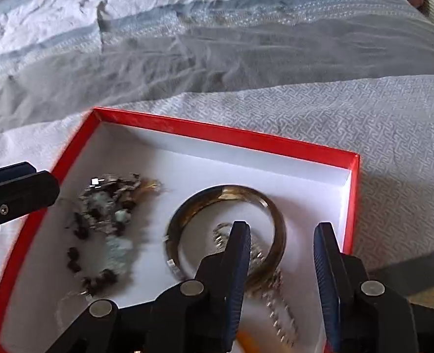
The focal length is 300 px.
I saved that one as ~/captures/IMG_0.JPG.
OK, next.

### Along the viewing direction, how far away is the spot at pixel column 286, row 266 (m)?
0.175

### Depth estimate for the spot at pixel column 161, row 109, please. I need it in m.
0.267

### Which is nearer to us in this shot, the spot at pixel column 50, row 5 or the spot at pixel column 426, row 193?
spot at pixel column 426, row 193

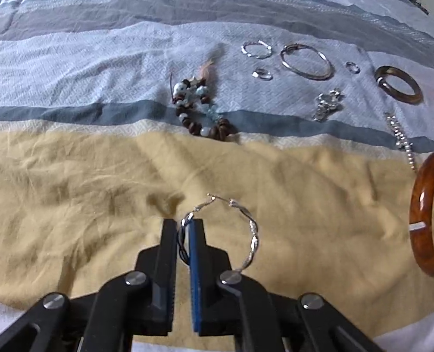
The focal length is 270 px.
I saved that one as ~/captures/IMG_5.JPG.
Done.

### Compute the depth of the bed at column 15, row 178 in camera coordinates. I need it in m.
0.177

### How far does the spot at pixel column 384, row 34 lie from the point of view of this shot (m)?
0.399

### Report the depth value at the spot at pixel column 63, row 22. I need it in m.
0.350

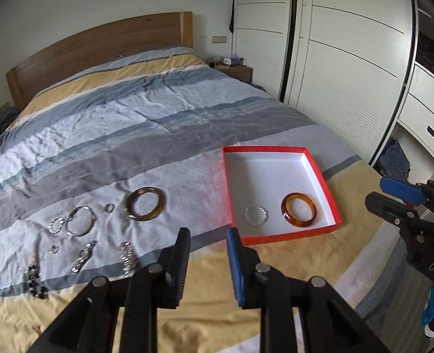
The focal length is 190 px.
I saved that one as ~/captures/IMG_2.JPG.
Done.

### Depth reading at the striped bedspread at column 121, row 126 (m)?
0.549

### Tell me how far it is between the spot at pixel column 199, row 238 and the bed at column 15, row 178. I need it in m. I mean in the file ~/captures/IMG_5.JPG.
0.180

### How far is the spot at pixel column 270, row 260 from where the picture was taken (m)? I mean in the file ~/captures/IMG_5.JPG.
0.163

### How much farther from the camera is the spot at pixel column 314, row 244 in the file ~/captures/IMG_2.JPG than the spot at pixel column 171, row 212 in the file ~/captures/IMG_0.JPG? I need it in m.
0.074

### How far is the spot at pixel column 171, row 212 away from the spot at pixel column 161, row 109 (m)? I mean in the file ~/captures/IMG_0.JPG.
0.104

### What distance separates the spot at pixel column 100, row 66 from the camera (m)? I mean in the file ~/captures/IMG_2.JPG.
1.015

